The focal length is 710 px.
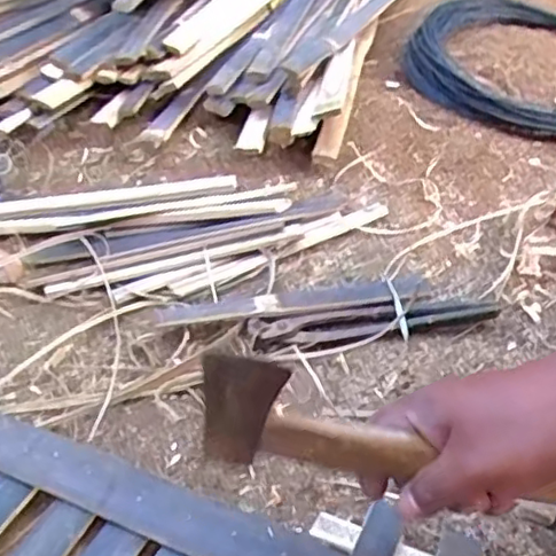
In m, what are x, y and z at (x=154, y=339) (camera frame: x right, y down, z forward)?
(-0.105, 0.053, 0.599)

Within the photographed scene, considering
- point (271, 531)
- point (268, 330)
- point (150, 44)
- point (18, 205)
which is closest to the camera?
point (271, 531)

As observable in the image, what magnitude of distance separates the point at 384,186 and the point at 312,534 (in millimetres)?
436

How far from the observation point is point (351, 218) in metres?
0.740

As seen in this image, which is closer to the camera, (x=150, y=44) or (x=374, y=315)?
(x=374, y=315)

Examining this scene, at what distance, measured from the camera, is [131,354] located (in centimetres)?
59.8

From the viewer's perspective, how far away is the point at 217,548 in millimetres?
440

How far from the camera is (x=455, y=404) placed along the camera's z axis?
0.365 metres

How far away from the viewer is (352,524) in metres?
0.473

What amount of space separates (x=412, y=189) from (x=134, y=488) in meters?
0.471

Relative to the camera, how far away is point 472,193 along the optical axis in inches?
31.09

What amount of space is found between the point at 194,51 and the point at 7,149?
0.247 m

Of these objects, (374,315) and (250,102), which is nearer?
(374,315)

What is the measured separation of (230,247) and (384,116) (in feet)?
1.062

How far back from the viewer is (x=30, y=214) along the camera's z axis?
2.486 ft

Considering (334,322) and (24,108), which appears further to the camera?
(24,108)

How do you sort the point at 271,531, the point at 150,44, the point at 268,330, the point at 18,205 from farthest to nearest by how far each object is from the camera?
1. the point at 150,44
2. the point at 18,205
3. the point at 268,330
4. the point at 271,531

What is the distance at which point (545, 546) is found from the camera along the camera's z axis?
1.517ft

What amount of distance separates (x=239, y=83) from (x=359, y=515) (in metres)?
0.547

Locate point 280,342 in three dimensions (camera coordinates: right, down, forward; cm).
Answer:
(0.2, 5.5, 59.9)

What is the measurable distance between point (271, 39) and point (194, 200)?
310 mm

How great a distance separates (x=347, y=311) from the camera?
622mm

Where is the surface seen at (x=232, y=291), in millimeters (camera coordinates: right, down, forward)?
(-42, 14, 659)
